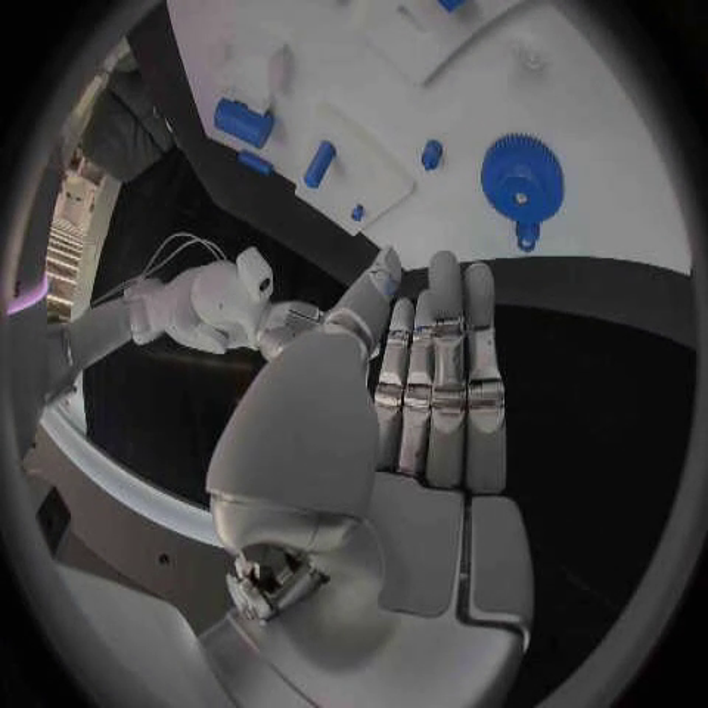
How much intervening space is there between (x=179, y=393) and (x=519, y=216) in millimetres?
1323

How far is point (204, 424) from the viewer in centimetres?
93.3

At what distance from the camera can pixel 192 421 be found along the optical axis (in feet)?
2.934

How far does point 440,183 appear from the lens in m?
0.149

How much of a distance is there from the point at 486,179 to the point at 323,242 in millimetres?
411

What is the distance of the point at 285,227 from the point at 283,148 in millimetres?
308

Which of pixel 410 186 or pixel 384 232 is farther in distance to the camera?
pixel 384 232

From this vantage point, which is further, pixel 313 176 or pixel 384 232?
pixel 384 232

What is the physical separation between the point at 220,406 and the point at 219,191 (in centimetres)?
91.2

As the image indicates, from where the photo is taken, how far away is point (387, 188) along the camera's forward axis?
0.187m

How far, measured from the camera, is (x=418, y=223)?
0.218 m

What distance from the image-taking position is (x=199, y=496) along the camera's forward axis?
101.4 cm

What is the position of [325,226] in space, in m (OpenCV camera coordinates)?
(-0.064, -0.213, 0.374)

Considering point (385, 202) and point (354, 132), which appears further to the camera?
point (385, 202)

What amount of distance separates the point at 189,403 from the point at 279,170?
1.115 metres

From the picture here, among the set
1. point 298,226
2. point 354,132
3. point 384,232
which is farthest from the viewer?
point 298,226

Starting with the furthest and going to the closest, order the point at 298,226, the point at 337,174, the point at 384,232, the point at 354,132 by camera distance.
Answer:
the point at 298,226 > the point at 384,232 > the point at 337,174 > the point at 354,132

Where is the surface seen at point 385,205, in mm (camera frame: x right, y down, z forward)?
(35, -145, 214)

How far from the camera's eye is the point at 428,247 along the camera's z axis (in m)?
0.249

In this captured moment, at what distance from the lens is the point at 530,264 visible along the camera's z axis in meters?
0.162

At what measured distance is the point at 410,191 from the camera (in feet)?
0.578

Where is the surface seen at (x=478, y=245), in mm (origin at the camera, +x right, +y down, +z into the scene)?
(138, -100, 189)

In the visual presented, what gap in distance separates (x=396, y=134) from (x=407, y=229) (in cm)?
12.2
